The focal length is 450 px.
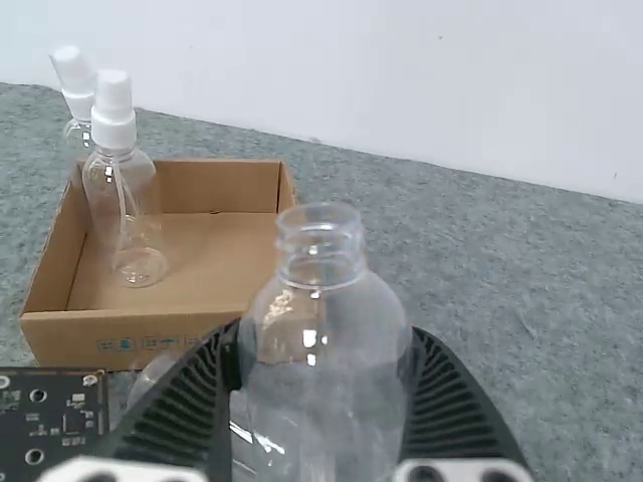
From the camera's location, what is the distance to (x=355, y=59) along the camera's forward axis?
21.97 inches

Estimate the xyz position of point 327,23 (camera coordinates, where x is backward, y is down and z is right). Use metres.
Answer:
(-0.532, -0.256, -0.004)

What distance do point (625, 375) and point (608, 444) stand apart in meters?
0.082

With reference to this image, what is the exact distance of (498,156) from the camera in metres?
0.617

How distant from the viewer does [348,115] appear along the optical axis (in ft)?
1.996

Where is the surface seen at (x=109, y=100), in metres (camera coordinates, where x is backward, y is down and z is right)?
(-0.309, -0.096, -0.150)

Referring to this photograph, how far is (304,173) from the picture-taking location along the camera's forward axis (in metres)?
0.579

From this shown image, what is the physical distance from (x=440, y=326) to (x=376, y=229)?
0.464 ft

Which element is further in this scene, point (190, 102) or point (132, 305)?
point (190, 102)

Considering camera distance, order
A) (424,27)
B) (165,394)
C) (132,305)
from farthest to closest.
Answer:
(424,27)
(132,305)
(165,394)

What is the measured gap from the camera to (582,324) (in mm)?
453

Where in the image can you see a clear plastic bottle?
[322, 300]

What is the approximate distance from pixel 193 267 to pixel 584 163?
52.0cm

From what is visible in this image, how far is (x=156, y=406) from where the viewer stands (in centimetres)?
8.9

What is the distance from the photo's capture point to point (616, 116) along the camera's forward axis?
563mm

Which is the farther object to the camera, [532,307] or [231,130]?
[231,130]

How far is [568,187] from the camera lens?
25.04 inches

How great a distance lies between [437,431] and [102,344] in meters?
0.285
